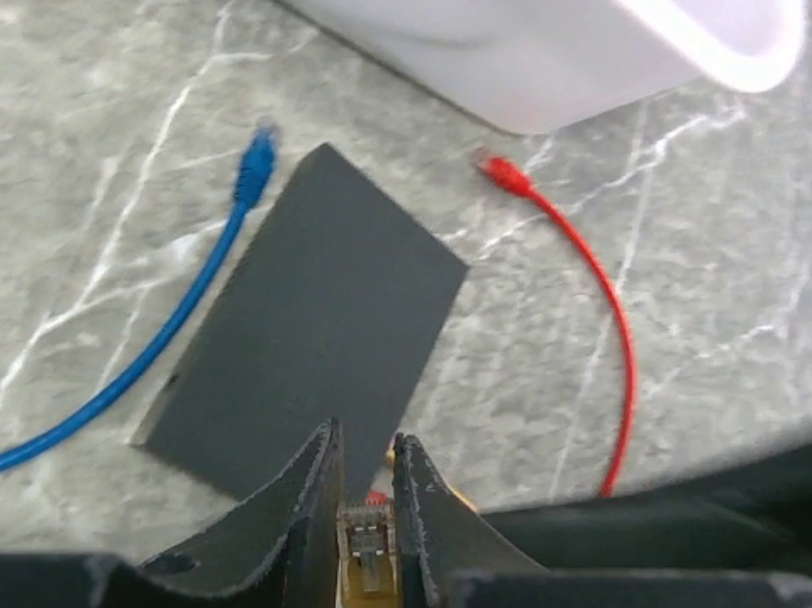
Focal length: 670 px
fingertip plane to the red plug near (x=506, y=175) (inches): 10.1
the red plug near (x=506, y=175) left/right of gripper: right
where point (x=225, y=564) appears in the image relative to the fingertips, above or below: below
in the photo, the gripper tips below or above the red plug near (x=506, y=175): below
